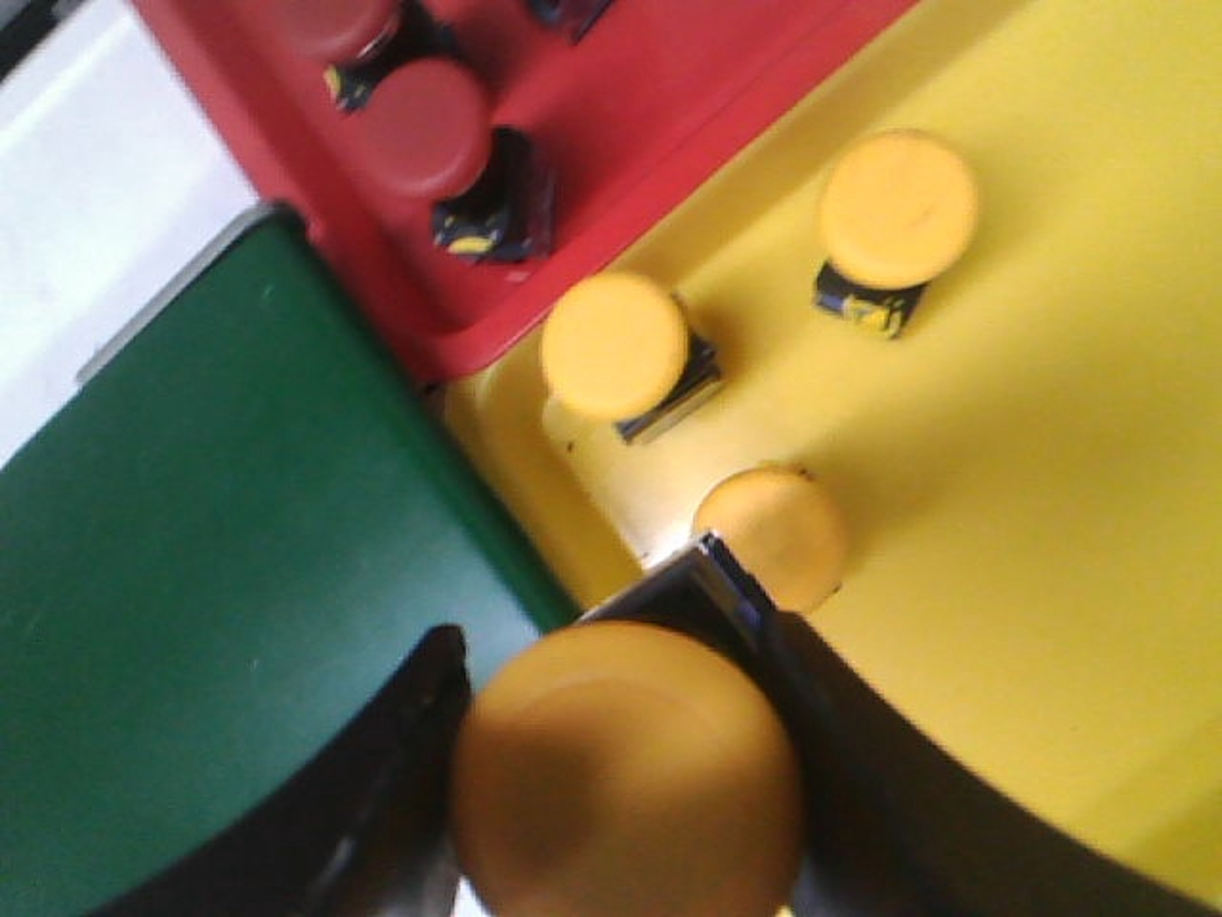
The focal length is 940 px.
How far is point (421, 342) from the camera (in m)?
0.300
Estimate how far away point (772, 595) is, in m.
0.231
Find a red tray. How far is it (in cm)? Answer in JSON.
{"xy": [638, 109], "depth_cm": 32.5}
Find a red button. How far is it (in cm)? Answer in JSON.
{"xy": [426, 119], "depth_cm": 25.6}
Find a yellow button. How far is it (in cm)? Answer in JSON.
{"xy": [902, 201], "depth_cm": 23.2}
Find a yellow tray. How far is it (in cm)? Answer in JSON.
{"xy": [1016, 453], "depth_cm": 29.1}
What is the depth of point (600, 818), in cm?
8.8
